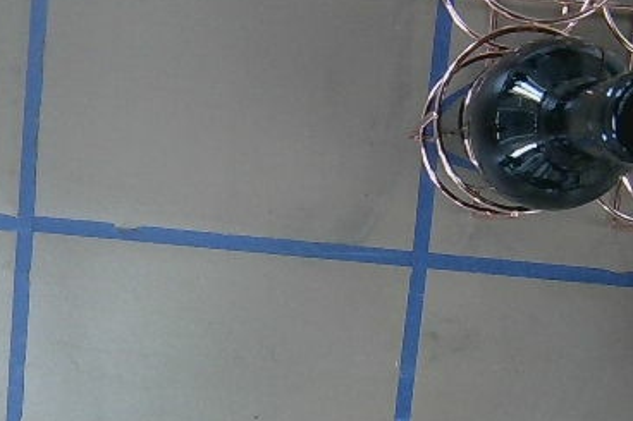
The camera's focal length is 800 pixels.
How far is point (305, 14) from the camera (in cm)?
47.9
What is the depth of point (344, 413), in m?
0.508
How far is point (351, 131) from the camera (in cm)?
48.7
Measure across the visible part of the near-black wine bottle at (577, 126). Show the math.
Actual size ≈ 6.6 cm
Endpoints: (507, 55), (622, 171)
Size in pixels = sqrt((622 - 507)^2 + (171 - 55)^2) = 163 px
